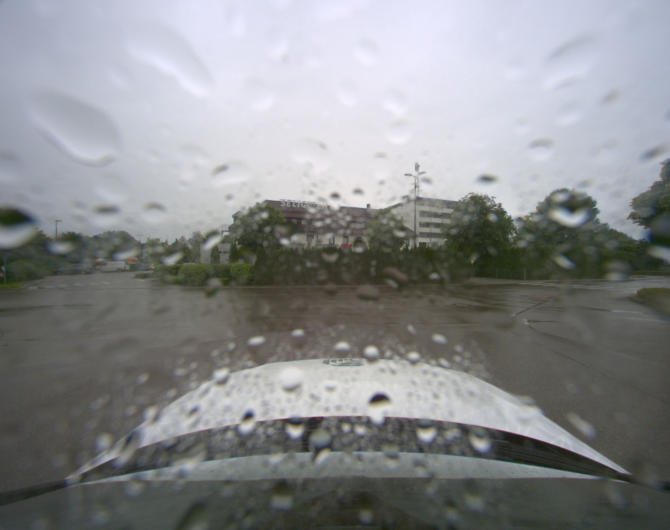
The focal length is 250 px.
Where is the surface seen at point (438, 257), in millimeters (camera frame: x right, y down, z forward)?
(7893, -507, 20001)

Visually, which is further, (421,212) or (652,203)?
(421,212)

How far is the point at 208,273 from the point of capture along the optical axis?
2005cm

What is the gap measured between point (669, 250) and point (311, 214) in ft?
131

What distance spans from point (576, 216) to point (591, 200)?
3.29 metres

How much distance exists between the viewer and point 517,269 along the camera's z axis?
22089mm

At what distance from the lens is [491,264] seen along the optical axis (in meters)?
24.5

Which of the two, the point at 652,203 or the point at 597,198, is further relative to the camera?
the point at 597,198

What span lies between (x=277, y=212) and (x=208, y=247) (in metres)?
13.4

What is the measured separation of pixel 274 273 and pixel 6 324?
1316 cm

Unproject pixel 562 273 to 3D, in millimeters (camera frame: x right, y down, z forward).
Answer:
(20392, 887, 22983)

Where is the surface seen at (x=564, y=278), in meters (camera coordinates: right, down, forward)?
(20.83, 1.36, 23.18)

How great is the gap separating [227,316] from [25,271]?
32285mm

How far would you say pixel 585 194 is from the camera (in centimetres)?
3106

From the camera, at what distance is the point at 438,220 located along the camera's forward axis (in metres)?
70.2

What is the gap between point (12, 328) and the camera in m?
6.62

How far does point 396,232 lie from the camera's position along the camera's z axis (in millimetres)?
21415

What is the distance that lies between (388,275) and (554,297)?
10.2 m

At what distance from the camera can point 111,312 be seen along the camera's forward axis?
8.96m

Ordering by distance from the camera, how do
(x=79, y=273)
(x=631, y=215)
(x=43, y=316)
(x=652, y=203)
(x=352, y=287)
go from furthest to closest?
(x=79, y=273) > (x=352, y=287) > (x=631, y=215) > (x=652, y=203) > (x=43, y=316)

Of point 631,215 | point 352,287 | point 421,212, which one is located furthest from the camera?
point 421,212

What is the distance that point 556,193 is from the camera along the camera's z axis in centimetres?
3261

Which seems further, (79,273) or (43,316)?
(79,273)
